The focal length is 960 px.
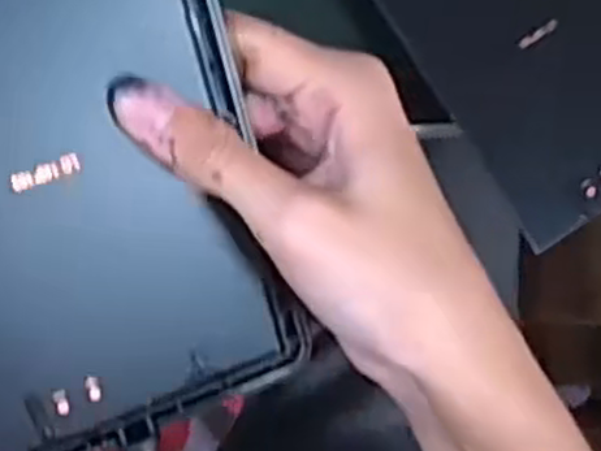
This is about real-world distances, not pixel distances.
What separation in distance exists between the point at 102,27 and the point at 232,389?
11.5 cm

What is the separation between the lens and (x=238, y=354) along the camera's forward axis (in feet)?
0.96

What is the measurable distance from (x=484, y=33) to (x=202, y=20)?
0.19 m

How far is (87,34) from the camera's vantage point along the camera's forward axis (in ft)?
0.83

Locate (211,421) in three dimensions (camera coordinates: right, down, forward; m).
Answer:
(-0.061, 0.133, 0.645)

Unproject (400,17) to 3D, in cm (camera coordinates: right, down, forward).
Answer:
(4.1, -8.7, 40.7)

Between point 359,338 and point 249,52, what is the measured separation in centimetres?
8.5

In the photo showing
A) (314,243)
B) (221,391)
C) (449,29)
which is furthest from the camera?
(449,29)

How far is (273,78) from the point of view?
0.27 meters

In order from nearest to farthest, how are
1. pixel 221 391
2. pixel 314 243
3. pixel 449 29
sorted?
pixel 314 243
pixel 221 391
pixel 449 29

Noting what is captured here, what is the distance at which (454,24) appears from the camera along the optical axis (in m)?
0.41

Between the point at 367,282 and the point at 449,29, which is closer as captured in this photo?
the point at 367,282

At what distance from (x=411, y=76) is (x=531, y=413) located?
0.18 m

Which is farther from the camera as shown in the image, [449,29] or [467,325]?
[449,29]

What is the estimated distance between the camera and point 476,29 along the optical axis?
413 millimetres

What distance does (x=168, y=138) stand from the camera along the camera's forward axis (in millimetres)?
257

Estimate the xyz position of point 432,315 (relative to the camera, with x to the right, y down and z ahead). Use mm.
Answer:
(35, 24, 261)

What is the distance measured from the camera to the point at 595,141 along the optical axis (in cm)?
42.2

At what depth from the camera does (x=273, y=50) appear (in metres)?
0.27

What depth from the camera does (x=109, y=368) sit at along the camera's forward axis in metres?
0.28

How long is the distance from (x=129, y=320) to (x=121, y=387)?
21mm

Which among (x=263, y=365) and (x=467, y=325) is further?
(x=263, y=365)

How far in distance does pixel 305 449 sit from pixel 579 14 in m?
0.26
